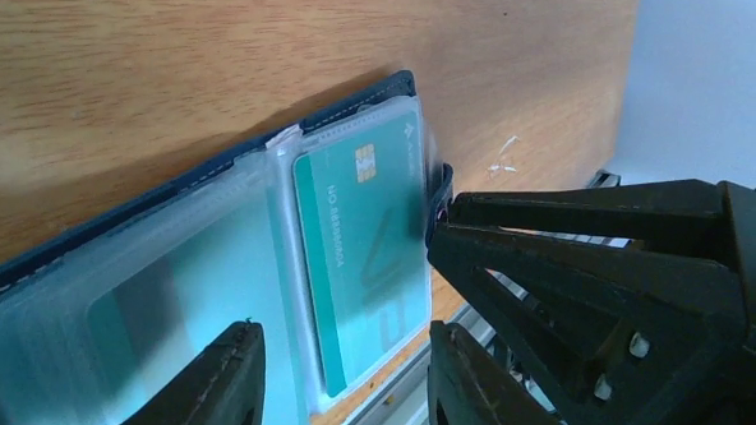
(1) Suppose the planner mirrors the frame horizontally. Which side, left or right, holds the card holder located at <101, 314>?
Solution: right
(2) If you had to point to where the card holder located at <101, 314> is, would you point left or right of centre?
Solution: left
